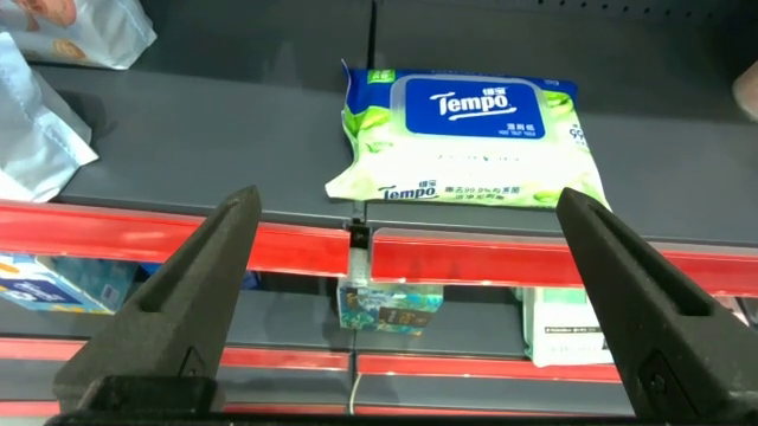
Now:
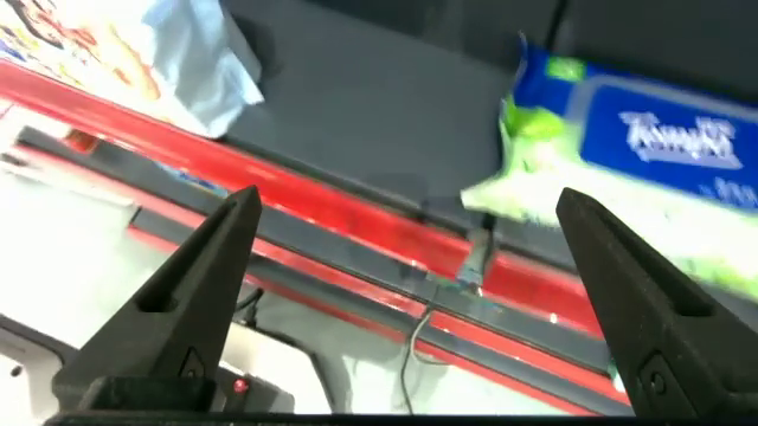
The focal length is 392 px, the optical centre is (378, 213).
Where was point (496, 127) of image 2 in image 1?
[342, 133]
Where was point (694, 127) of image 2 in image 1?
[482, 93]
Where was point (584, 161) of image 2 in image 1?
[415, 134]
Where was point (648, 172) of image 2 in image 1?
[461, 129]
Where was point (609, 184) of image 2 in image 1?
[439, 145]
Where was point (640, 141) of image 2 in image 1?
[447, 109]
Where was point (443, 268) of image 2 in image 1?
[331, 265]
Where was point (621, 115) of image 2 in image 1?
[431, 97]
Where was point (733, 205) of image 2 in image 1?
[525, 138]
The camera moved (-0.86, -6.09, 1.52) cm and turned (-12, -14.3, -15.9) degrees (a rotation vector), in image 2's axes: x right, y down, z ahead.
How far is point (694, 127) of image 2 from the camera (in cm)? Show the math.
Match in image 1: (482, 93)
Lens distortion: small
Without the rotation = (482, 93) rotated by (12, 14.3, 15.9) degrees = (662, 32)
Parallax in y = 32 − 127 = -95 px
Pixels from centre = 32 − 213 = -181 px
Depth = (focal length × move down − pixels from centre × move ahead) / parallax = (392 × (-6.09) − (-181) × 1.52) / (-95) = (-2387.28 − (-275.12)) / (-95) = -2112.16 / (-95) = 22.2 cm
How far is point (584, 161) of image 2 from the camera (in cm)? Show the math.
Match in image 1: (415, 134)
Lens distortion: small
Without the rotation = (415, 134) rotated by (12, 14.3, 15.9) degrees = (560, 66)
Parallax in y = 66 − 161 = -95 px
Pixels from centre = 66 − 213 = -147 px
Depth = (focal length × move down − pixels from centre × move ahead) / parallax = (392 × (-6.09) − (-147) × 1.52) / (-95) = (-2387.28 − (-223.44)) / (-95) = -2163.84 / (-95) = 22.8 cm
